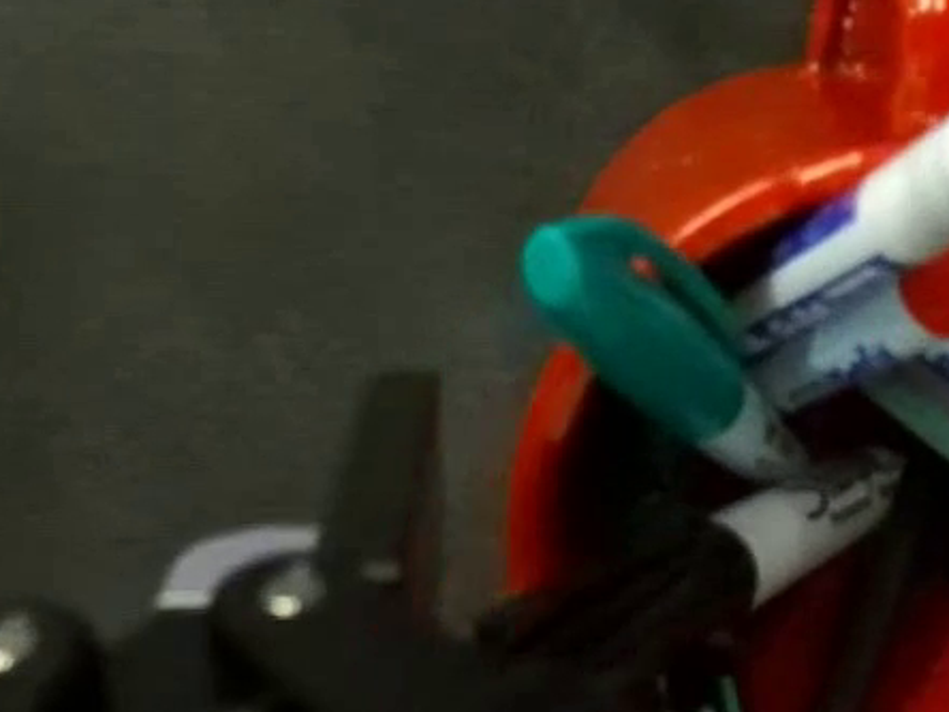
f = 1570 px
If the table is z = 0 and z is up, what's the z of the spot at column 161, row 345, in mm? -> 0 millimeters
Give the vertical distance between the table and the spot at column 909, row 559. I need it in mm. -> 47 millimeters
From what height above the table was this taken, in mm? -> 242 millimeters
